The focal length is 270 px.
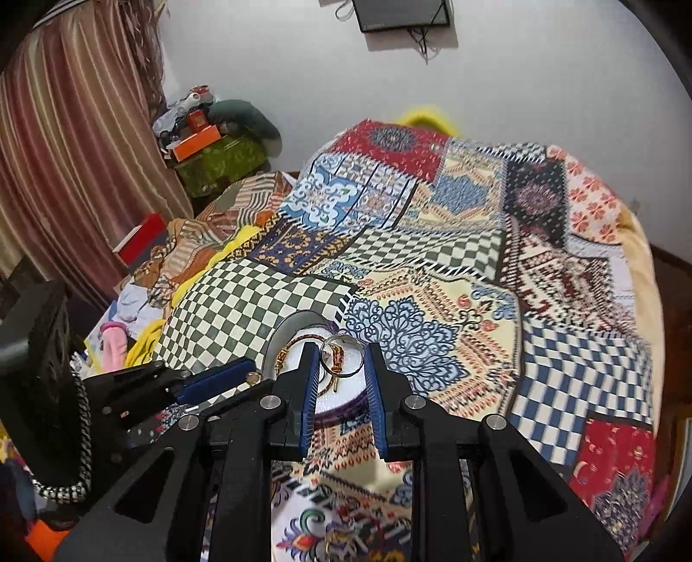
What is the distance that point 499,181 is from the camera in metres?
0.445

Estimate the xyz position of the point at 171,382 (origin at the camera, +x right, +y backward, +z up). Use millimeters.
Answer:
(-104, -137, -61)

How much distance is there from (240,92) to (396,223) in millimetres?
1570

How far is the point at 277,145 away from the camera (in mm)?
1516

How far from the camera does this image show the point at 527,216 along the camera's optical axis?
377 millimetres

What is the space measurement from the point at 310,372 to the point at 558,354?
216 millimetres

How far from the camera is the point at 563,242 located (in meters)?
0.332

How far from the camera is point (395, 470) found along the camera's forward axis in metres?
0.139

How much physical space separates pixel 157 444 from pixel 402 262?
0.961 feet

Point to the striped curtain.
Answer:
(65, 151)

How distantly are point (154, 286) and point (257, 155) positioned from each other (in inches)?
45.50

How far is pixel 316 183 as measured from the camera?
46.8 centimetres

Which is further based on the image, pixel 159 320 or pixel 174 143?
pixel 174 143

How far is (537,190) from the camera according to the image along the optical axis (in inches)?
15.64

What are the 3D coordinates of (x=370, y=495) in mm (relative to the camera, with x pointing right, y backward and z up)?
(21, -130, -132)

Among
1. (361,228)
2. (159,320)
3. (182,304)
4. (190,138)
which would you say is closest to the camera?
(182,304)

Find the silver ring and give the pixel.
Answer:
(343, 356)

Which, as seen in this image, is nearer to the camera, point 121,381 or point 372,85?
point 121,381

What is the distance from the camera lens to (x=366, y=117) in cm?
116.0
